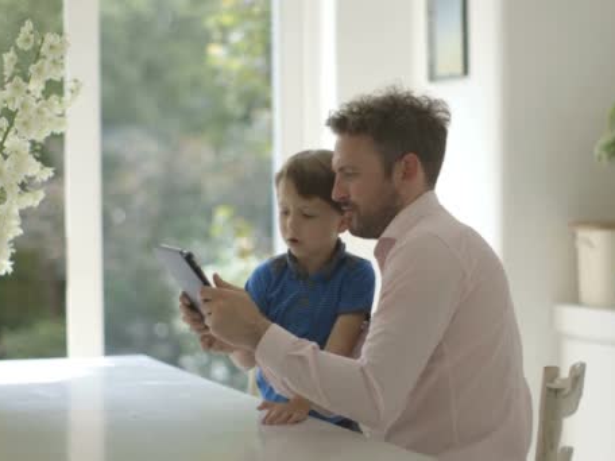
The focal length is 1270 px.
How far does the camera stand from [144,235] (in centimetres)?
528

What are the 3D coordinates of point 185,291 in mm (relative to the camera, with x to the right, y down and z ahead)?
(-224, 113, 2331)

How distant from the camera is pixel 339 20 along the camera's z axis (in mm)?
4674

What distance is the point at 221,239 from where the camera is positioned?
5.29 meters

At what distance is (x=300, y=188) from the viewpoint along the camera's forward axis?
2559 millimetres

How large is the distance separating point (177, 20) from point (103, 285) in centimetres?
119

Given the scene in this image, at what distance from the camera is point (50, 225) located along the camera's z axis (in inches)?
176

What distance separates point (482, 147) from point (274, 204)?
106cm

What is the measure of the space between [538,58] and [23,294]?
6.42ft

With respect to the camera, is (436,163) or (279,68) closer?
(436,163)

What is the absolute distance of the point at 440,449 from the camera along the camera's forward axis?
2.02 meters

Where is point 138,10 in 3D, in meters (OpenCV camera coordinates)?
(-0.65, -0.85, 4.87)

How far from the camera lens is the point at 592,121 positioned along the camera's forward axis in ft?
14.0

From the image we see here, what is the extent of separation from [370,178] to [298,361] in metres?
0.36

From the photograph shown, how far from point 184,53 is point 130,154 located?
481 mm

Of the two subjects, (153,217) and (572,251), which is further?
(153,217)

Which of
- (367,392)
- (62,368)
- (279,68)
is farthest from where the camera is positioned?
(279,68)

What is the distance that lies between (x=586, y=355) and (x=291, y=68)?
165 centimetres

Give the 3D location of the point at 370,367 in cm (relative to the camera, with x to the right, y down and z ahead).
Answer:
(9, 21, 191)

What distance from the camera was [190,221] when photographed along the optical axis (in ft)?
17.6

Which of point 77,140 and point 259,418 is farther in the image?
point 77,140

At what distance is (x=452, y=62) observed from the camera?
442cm

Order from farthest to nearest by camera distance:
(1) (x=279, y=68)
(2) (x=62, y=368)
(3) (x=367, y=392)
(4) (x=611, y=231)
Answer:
(1) (x=279, y=68), (4) (x=611, y=231), (2) (x=62, y=368), (3) (x=367, y=392)
